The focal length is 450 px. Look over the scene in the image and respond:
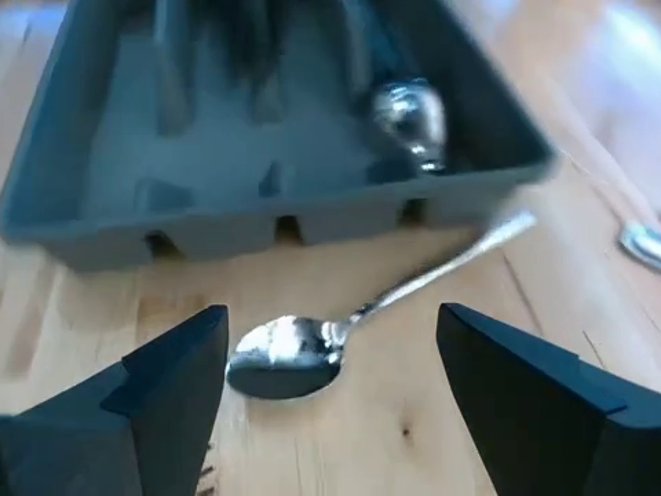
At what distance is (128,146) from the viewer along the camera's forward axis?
0.266m

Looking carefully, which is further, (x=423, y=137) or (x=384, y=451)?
(x=423, y=137)

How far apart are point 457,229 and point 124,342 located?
17.1cm

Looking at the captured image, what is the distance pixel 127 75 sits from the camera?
0.311 metres

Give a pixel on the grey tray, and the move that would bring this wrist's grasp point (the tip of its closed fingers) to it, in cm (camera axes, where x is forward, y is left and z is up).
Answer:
[103,226], offset (6.3, 9.3, 2.8)

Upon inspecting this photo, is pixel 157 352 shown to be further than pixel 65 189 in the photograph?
No

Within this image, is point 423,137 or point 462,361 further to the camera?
point 423,137

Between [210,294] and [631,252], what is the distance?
0.205m

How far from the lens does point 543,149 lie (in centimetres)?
20.4

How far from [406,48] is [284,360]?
246 millimetres

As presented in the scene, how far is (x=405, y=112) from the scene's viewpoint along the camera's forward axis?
0.264 metres

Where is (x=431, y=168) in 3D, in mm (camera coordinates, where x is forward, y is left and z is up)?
(256, -56, 45)

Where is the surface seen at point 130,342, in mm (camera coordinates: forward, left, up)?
(192, 90, -42)

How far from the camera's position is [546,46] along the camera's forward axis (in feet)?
1.130

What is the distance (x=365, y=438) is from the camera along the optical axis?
6.75 inches

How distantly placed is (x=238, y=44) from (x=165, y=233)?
212mm

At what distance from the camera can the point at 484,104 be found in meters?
0.245

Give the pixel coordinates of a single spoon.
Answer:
(310, 350)

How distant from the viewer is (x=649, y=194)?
0.252m
